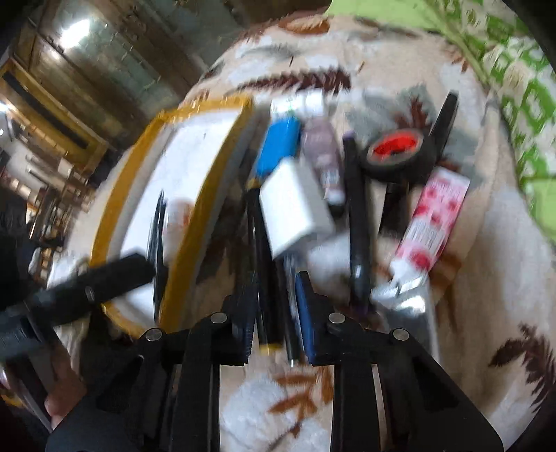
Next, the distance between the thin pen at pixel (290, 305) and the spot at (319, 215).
6.5 centimetres.
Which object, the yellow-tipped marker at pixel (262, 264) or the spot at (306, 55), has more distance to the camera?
The spot at (306, 55).
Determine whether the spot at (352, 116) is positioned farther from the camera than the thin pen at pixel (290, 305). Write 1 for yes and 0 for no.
1
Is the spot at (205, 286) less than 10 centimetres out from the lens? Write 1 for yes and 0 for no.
0
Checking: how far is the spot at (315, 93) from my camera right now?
18.7 centimetres.
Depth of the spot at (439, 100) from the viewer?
15.0 centimetres.
